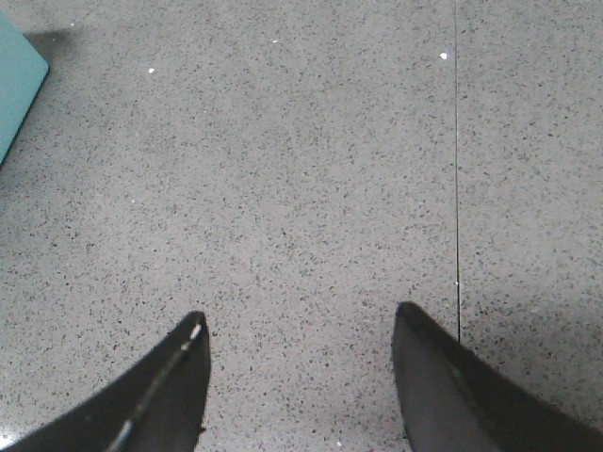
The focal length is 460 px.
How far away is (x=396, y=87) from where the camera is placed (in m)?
0.367

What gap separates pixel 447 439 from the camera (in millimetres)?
80

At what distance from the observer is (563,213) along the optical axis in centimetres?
29.1

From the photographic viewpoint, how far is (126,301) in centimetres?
34.9

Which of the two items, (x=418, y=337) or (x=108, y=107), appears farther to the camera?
(x=108, y=107)

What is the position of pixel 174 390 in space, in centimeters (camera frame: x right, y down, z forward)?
(-2.2, 3.2, 8.5)

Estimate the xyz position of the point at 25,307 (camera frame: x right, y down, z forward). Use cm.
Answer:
(-21.7, 7.3, 37.2)

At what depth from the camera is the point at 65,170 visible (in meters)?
0.426

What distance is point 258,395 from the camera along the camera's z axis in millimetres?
295

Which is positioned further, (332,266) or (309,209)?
(309,209)

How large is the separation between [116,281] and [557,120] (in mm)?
340

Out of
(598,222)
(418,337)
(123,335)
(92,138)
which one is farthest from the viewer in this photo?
(92,138)

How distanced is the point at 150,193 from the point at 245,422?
0.199 m

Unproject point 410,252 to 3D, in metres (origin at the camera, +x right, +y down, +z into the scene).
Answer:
(0.074, 0.025, 0.307)

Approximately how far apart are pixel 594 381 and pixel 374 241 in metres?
0.145

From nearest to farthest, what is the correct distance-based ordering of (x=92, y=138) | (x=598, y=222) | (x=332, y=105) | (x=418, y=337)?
(x=418, y=337) < (x=598, y=222) < (x=332, y=105) < (x=92, y=138)

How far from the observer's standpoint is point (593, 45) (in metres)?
0.336

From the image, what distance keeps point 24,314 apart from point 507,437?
0.396 m

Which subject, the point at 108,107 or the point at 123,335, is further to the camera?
the point at 108,107

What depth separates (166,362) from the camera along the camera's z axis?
8.7cm

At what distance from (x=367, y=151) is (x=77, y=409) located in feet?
0.982

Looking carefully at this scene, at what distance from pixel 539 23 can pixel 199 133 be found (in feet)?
0.931

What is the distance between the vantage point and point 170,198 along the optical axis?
381mm
